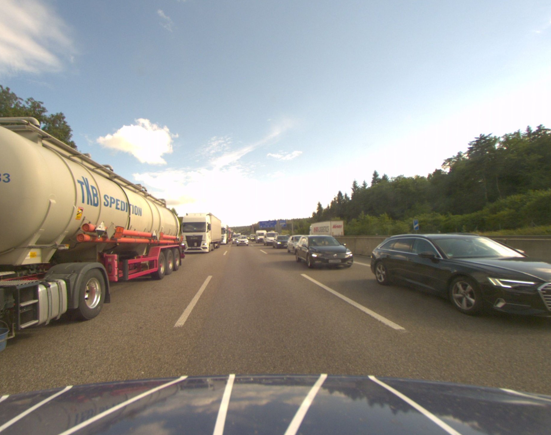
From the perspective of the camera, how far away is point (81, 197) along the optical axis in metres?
4.90

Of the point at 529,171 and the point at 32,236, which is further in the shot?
the point at 529,171

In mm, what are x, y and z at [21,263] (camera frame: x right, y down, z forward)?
(-4115, 724, 3741)

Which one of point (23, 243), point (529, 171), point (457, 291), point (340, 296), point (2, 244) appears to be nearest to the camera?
point (2, 244)

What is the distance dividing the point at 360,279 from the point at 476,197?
283 feet

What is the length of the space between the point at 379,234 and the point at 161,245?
5682 cm

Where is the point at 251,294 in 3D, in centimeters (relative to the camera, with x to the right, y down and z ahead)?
(-73, 221, 756)

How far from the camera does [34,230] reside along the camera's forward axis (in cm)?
369

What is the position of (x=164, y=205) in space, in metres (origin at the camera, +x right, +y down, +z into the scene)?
(-5.42, -0.56, 12.41)

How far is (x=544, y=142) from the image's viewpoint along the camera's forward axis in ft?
272

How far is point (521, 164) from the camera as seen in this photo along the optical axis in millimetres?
86390

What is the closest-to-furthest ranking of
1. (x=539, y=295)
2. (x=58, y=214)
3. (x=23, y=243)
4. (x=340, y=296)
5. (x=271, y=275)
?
(x=23, y=243), (x=58, y=214), (x=539, y=295), (x=340, y=296), (x=271, y=275)

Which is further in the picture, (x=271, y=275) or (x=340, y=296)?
(x=271, y=275)

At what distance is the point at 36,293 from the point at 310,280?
8095 millimetres

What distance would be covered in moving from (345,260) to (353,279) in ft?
5.23

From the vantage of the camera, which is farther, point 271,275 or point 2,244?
point 271,275

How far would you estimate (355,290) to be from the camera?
26.7 feet

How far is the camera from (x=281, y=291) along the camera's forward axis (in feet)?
26.5

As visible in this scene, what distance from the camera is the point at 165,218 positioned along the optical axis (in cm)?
1117

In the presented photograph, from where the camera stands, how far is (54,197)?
405 centimetres

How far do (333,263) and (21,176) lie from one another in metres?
10.3

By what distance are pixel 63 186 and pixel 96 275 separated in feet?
5.88

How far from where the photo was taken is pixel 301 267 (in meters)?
13.7
